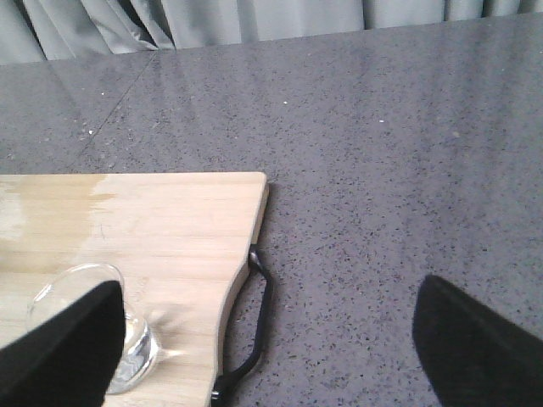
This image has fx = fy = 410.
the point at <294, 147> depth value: 41.5cm
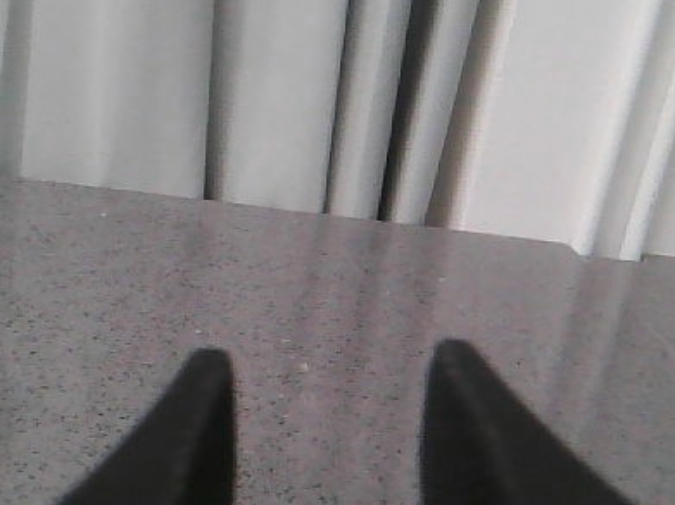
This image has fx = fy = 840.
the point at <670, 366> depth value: 61.3cm
